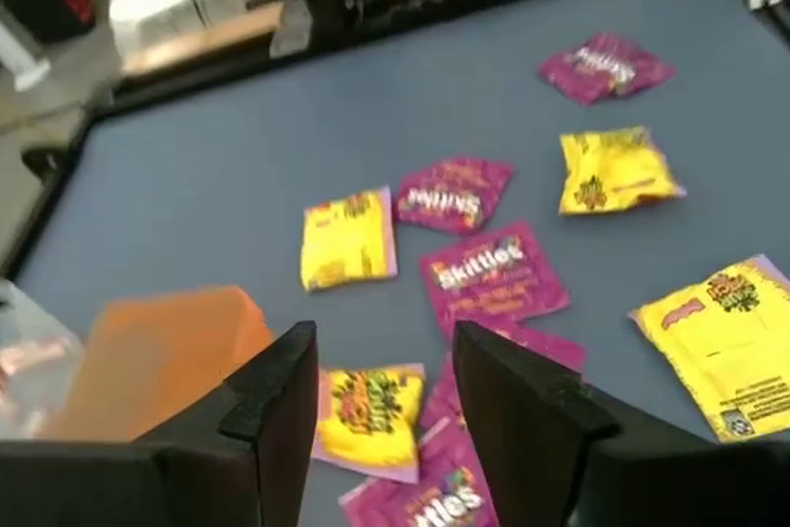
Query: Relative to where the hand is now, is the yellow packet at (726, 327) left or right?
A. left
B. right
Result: B.
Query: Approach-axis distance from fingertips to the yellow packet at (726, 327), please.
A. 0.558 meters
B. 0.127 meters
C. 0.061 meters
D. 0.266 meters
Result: B.
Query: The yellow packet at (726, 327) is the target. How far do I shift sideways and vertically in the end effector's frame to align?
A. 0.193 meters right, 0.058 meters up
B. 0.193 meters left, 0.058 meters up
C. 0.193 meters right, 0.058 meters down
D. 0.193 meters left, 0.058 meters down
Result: C.
